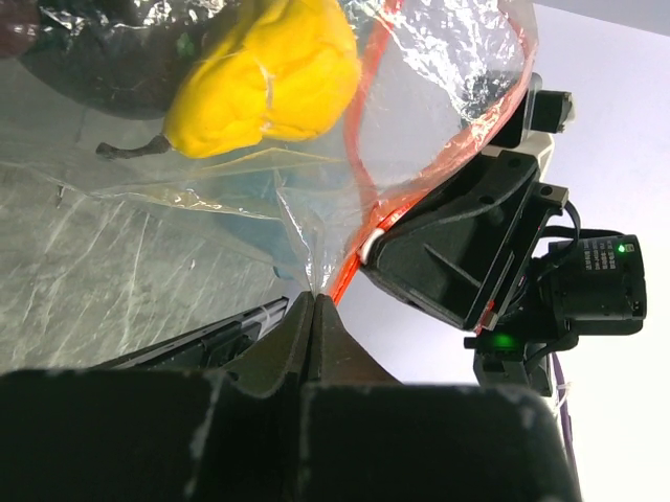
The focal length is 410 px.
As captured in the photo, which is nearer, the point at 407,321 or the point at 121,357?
the point at 121,357

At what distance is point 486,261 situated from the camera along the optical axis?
21.6cm

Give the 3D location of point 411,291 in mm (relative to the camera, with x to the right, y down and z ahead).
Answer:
(36, 17, 191)

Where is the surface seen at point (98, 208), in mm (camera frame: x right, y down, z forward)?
(-137, -26, 237)

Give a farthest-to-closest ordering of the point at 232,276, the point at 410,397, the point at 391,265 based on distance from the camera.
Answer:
the point at 232,276 > the point at 391,265 > the point at 410,397

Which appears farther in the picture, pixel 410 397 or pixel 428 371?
pixel 428 371

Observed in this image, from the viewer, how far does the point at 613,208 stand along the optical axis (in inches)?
30.24

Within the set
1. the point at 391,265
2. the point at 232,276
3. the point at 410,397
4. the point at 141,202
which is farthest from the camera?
the point at 232,276

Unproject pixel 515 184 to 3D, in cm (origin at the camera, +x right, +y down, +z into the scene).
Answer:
(9.4, -3.6, 21.0)

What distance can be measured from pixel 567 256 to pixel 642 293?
45mm

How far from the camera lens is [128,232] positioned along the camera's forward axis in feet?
0.891

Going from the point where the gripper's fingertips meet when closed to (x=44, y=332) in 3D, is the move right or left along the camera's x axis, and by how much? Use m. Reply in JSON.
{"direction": "left", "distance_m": 0.156}

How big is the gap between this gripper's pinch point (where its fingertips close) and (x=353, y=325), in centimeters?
71.5

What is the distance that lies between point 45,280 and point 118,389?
229 millimetres

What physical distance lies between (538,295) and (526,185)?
4.18 inches

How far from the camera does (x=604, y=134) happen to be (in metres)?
0.771

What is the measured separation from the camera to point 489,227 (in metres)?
0.218

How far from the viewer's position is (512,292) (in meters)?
0.227

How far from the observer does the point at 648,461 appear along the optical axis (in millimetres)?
742

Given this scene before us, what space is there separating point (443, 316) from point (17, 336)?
8.64 inches

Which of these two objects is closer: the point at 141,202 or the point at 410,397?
the point at 410,397

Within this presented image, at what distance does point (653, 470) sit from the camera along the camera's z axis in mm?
741

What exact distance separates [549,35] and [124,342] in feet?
2.936

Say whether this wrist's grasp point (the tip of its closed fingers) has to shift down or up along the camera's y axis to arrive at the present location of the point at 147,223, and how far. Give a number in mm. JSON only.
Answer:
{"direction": "up", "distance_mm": 39}

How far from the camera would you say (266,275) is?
64.2cm

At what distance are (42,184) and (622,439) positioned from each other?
3.116 feet

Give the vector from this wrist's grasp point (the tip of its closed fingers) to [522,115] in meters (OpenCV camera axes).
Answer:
(0.118, -0.100, 0.092)
